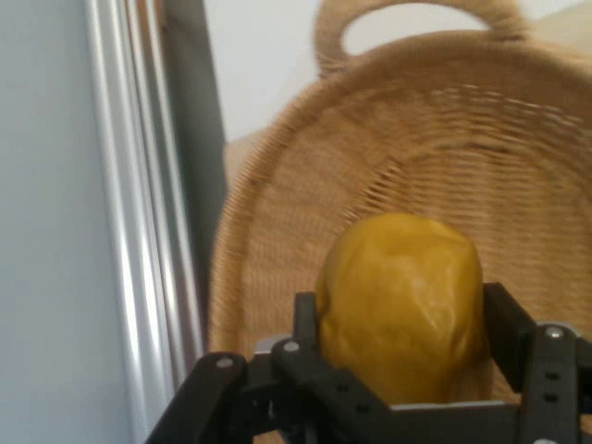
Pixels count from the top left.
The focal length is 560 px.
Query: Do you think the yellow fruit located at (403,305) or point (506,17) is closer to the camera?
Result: The yellow fruit located at (403,305)
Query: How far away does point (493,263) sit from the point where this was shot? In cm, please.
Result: 32.6 cm
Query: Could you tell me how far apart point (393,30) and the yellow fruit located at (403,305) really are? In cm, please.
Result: 26.3 cm
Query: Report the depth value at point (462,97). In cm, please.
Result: 31.8 cm
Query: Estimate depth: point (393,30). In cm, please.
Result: 36.7 cm
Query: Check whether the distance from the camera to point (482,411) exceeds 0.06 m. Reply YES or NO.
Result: YES
